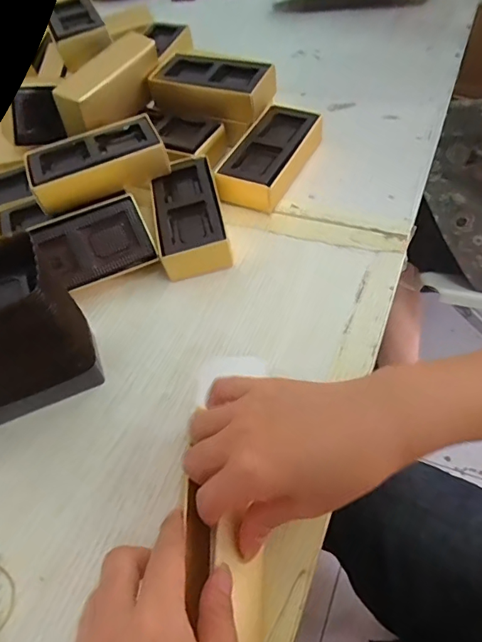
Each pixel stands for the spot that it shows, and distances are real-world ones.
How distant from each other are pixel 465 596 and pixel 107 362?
0.347 meters

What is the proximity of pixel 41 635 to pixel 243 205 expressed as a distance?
345 millimetres

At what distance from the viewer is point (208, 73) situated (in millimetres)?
475

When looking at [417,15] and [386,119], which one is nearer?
[386,119]

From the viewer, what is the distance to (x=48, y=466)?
315 mm

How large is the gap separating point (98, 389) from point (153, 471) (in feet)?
0.254

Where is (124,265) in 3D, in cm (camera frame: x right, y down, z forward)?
(-9.6, -4.6, 38.8)

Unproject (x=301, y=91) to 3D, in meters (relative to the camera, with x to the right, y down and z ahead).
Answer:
(0.068, -0.259, 0.531)

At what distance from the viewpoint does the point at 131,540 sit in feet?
0.918

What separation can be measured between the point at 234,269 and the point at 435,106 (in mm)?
292

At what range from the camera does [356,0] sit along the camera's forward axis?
2.106ft

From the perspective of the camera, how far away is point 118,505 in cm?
29.6

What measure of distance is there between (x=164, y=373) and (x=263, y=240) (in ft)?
0.475

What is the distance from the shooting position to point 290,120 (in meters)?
0.461

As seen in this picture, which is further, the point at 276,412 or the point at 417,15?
the point at 417,15

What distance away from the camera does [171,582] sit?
210mm

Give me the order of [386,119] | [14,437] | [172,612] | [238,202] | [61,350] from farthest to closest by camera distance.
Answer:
1. [386,119]
2. [238,202]
3. [14,437]
4. [61,350]
5. [172,612]

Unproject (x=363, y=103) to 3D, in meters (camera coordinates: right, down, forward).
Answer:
(0.131, -0.233, 0.503)

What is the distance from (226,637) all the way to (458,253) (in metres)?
0.617

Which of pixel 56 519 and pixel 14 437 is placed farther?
pixel 14 437

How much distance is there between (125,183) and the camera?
41.6cm

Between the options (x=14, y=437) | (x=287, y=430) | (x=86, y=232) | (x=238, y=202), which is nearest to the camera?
(x=287, y=430)

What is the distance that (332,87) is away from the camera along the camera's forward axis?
52.8 centimetres
